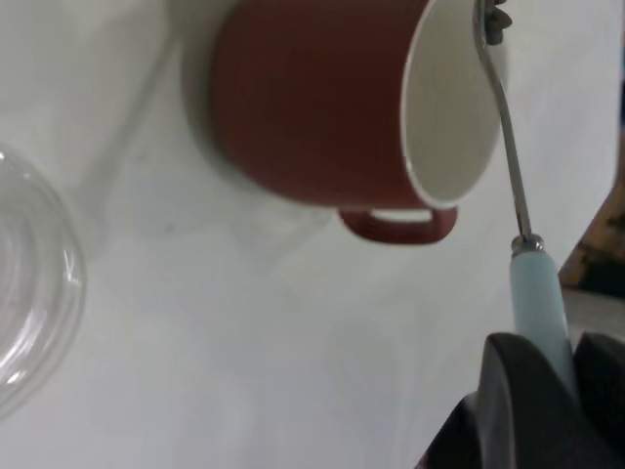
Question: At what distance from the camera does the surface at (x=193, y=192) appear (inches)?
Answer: ~9.4 in

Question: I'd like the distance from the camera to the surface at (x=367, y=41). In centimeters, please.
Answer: ~18.3 cm

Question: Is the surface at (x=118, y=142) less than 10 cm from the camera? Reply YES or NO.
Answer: NO

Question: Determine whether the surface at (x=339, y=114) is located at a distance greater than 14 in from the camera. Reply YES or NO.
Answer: NO

